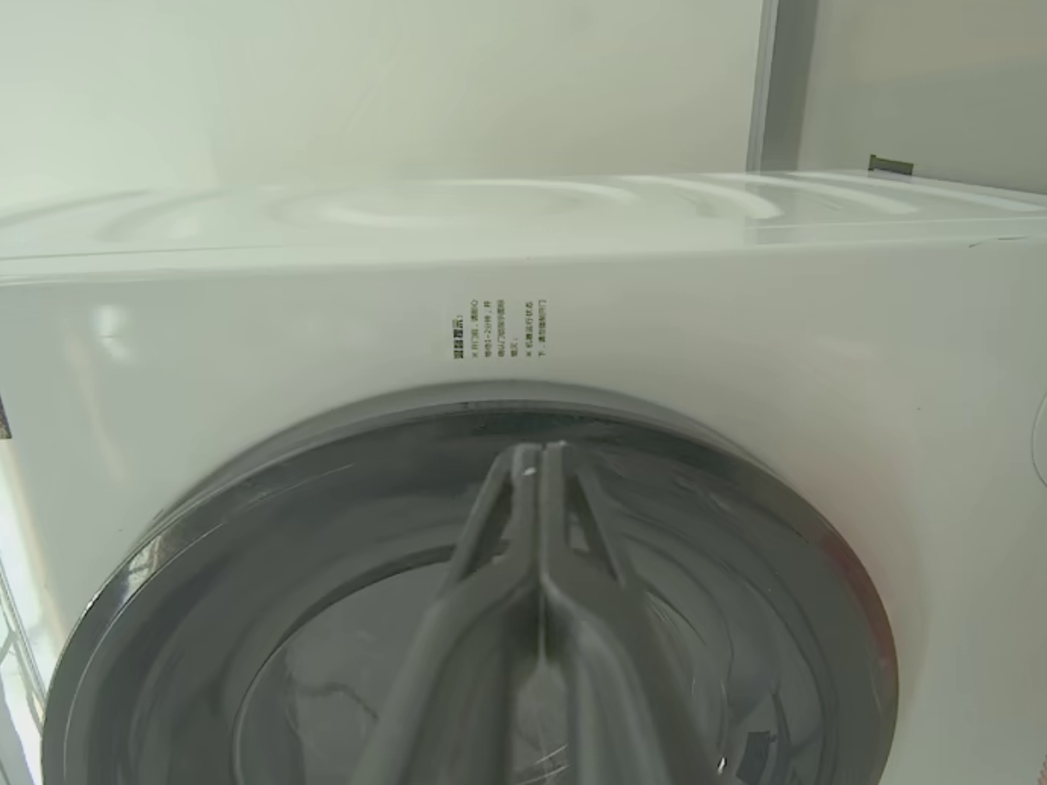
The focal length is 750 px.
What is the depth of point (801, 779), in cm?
47.3
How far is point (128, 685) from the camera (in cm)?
38.1
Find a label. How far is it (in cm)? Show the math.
Location: (503, 324)
Edges: (449, 329), (547, 329)
Size in pixels = 547 - 449 = 98 px
Actual size: about 4.7 cm
Depth = focal length * actual size / size in pixels = 750 * 4.7 / 98 = 36.0 cm
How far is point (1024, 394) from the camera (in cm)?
42.2
